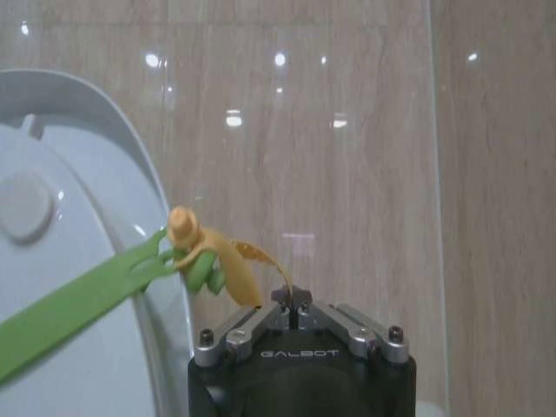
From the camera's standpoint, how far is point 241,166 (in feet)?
1.576

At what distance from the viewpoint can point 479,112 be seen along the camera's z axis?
0.376 metres

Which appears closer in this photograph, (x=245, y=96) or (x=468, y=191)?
(x=468, y=191)

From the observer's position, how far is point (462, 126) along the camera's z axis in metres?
0.413

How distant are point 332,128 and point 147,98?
1.079 ft

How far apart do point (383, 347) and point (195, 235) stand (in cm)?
10.7

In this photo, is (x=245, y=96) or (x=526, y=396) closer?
(x=526, y=396)

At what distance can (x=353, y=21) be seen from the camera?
1.651 ft

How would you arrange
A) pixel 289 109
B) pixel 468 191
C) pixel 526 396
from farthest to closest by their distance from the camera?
1. pixel 289 109
2. pixel 468 191
3. pixel 526 396

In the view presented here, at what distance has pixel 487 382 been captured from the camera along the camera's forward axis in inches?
13.93

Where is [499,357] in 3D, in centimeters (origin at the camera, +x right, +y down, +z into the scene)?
(26.7, 13.4, 33.3)

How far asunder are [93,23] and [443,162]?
645 millimetres

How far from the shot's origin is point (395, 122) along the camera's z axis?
48.4 centimetres

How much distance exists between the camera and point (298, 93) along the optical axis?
492 millimetres

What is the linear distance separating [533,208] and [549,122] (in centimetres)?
6.7

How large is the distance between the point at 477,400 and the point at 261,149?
42.2cm

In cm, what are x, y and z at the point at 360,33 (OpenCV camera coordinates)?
(14.5, -24.1, 50.1)

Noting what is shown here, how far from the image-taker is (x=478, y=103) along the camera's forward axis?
1.245ft

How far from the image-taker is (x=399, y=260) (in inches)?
18.03

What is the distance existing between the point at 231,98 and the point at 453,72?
36.5 cm

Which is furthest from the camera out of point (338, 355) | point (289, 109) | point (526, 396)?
point (289, 109)

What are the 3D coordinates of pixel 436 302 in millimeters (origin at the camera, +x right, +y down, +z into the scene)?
(252, 111, 446)

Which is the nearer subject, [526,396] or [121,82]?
[526,396]
